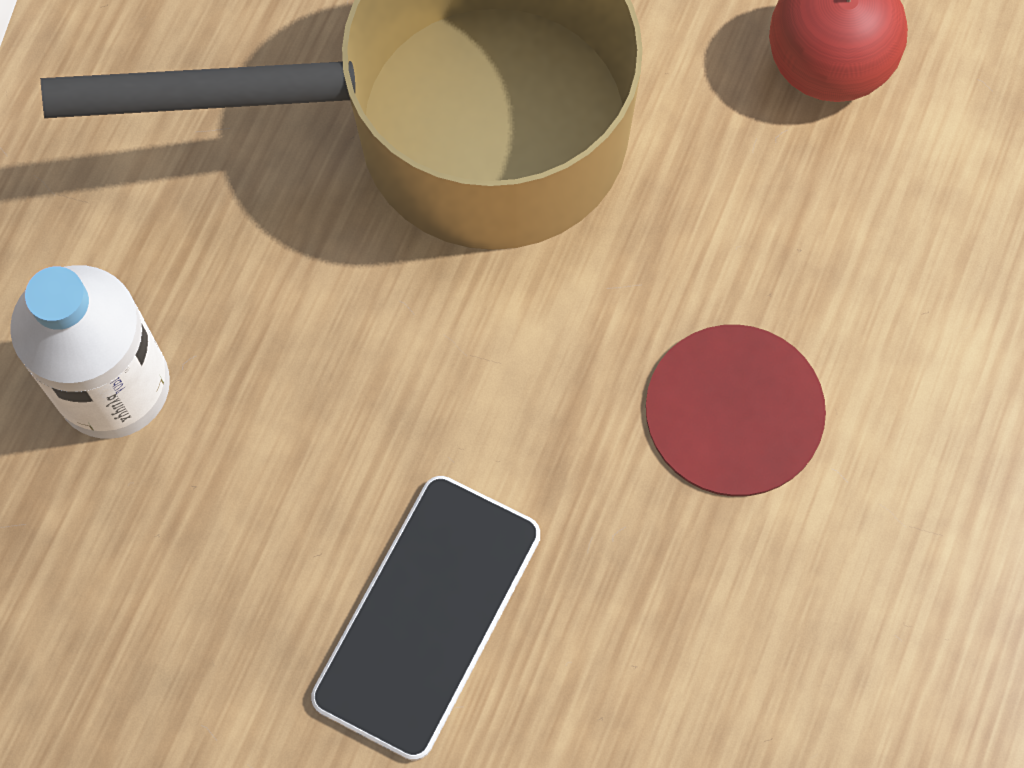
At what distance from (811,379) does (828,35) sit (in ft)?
0.657

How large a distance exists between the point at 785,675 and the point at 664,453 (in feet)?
0.468

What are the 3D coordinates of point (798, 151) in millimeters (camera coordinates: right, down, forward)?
(175, -142, 1138)

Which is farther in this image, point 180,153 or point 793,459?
point 180,153

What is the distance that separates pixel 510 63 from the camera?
1.154m

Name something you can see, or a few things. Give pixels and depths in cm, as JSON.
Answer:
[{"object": "phone", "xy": [426, 618], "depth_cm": 103.6}, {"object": "coaster", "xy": [735, 410], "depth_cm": 108.0}]

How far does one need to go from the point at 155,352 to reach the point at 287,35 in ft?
0.784

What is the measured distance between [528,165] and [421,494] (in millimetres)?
217

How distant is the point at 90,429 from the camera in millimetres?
1066

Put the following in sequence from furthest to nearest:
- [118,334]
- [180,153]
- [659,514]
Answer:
[180,153] > [659,514] > [118,334]

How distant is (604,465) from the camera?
107.3cm

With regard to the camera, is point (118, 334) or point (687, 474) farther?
point (687, 474)

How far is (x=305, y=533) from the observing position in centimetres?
106.1

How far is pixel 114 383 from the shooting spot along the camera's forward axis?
100.7 centimetres

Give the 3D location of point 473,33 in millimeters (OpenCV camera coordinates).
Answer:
(-24, -218, 1161)

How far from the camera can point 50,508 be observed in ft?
3.500

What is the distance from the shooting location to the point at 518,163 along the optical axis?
3.713 feet

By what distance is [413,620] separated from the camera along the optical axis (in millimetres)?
1036
